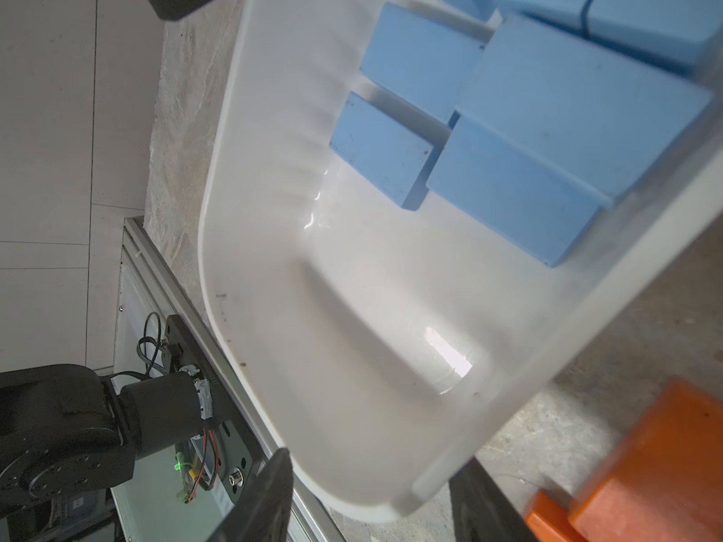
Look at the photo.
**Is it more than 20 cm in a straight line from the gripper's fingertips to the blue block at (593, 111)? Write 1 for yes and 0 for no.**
0

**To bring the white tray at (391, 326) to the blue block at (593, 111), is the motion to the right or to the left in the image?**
Right

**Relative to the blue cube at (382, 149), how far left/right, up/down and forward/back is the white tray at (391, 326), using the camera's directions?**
Right: 0.6 cm / down: 8.1 cm / forward: 3.0 cm

